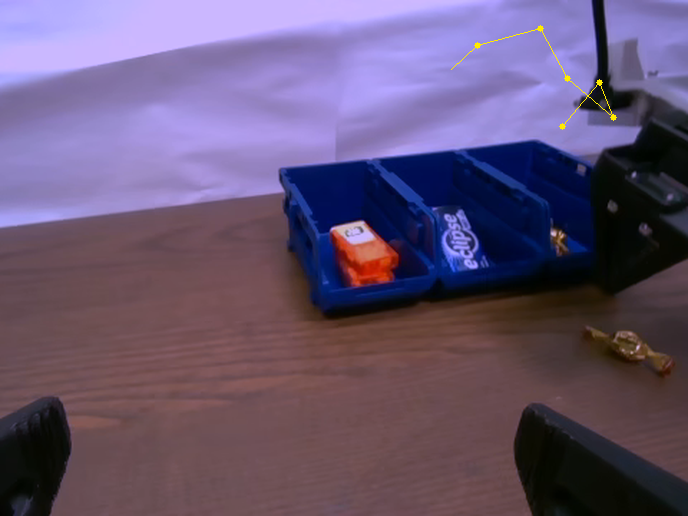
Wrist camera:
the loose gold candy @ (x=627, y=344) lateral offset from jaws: 24 cm right
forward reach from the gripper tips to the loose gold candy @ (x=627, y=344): 22 cm
